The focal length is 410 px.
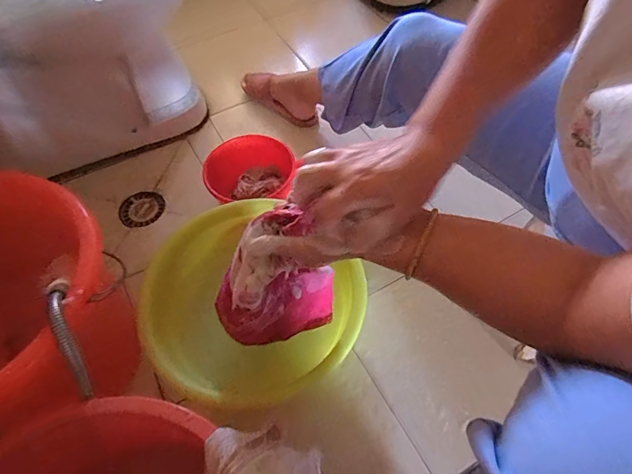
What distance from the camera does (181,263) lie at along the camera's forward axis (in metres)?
0.715

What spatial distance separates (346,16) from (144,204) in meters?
0.889

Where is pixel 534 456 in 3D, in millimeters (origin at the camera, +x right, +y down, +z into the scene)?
(115, 116, 213)

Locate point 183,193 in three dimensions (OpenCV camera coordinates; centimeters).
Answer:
(-28.5, -9.5, 89.4)

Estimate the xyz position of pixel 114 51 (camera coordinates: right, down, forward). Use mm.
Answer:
(-386, -358, 804)

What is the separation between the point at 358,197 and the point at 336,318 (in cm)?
33.5

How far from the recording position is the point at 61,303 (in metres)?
0.444

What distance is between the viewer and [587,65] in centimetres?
25.9

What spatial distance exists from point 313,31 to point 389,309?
97.9cm

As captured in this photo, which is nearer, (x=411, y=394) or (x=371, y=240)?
(x=371, y=240)

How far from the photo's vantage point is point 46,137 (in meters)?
0.858

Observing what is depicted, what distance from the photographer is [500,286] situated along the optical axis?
30.4 centimetres

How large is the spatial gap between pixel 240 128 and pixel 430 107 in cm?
73.8

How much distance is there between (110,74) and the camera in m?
0.842

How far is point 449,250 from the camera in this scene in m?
0.331

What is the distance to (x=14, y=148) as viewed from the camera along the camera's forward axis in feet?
2.747

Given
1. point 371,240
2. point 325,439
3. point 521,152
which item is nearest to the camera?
point 371,240

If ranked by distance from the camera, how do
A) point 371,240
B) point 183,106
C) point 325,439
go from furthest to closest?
point 183,106 → point 325,439 → point 371,240

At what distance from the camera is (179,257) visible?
0.711m

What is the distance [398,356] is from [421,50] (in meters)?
0.476

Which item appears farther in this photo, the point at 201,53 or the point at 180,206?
the point at 201,53

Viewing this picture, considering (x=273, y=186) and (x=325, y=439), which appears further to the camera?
(x=273, y=186)

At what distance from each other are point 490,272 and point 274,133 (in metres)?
0.809
